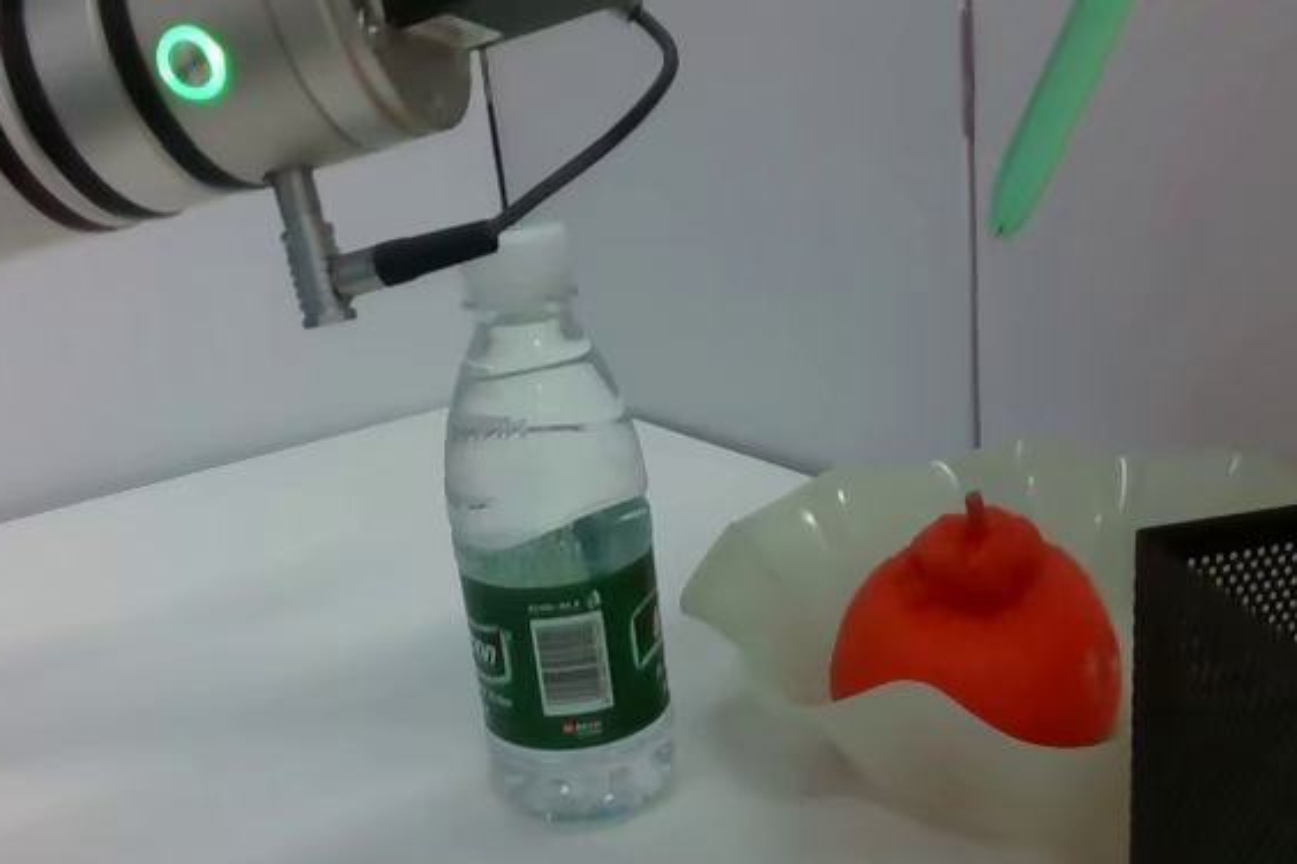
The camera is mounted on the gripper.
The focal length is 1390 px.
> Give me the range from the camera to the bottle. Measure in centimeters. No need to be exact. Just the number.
40
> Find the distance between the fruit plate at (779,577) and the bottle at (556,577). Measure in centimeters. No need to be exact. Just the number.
12
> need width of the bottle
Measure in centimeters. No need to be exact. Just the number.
6
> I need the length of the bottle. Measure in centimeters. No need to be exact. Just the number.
18
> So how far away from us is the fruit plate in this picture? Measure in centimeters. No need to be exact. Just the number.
49
